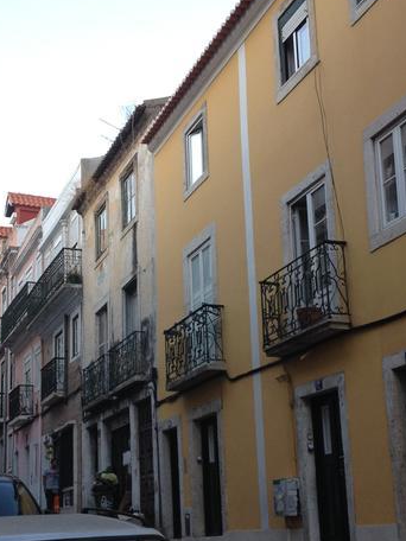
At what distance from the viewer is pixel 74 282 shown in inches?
917

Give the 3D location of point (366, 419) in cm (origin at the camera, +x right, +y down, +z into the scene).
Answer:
(215, 196, 1043)

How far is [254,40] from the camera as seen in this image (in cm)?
1452

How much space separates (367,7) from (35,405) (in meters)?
20.3

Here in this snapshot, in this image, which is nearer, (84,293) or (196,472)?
(196,472)

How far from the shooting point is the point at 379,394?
33.6 ft

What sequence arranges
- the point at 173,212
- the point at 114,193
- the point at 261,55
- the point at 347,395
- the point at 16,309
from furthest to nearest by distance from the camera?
the point at 16,309, the point at 114,193, the point at 173,212, the point at 261,55, the point at 347,395

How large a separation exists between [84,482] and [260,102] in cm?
1267

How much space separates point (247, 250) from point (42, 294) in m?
13.0

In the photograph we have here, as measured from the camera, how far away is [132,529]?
4678 millimetres

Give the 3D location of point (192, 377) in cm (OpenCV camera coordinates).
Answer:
(-19, 200, 1478)

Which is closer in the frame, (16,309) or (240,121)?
(240,121)

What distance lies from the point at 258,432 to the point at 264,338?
1.74m

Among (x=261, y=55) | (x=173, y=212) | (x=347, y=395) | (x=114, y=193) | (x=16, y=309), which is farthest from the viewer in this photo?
(x=16, y=309)

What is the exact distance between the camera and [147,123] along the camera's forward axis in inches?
778

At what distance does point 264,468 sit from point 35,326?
1629 centimetres

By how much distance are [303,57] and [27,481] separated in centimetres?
2098

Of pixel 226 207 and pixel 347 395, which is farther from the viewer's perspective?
pixel 226 207

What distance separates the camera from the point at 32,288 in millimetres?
26933

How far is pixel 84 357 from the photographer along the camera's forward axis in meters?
22.5

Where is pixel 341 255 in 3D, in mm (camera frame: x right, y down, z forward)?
(1927, -201, 11247)

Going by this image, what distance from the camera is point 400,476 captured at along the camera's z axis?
378 inches

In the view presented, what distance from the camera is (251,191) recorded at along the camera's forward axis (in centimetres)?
1410
